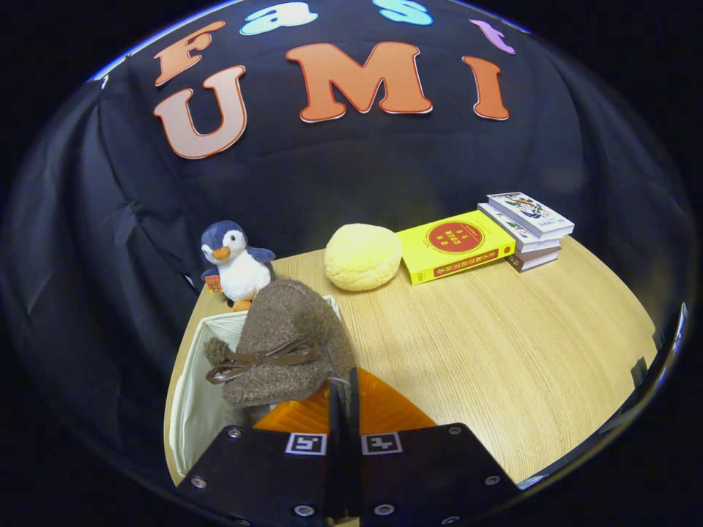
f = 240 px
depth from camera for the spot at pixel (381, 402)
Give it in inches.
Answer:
approx. 3.7 inches
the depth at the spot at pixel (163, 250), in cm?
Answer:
approx. 66.0 centimeters
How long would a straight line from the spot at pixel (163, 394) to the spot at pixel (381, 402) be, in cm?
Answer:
approx. 102.5 centimeters
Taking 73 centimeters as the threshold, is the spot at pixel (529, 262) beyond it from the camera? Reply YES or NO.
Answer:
NO
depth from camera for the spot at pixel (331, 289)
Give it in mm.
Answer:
approx. 517 millimeters
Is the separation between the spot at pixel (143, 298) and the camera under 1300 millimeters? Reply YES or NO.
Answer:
YES
